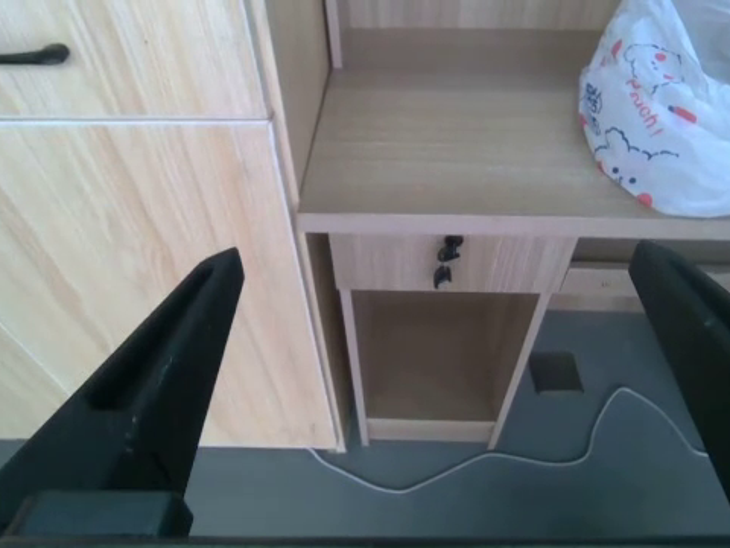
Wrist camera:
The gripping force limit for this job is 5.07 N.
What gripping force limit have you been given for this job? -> The gripping force limit for this job is 5.07 N.
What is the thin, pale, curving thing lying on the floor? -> A white cable
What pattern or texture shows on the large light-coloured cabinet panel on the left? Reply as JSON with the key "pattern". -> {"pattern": "wood grain"}
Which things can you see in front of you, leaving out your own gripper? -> I can see a wooden cabinet with a dark handle, a desk with a drawer and keys, a printed plastic bag, a cable and a dark square on the floor.
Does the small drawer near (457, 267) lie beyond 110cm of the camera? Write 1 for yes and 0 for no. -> 0
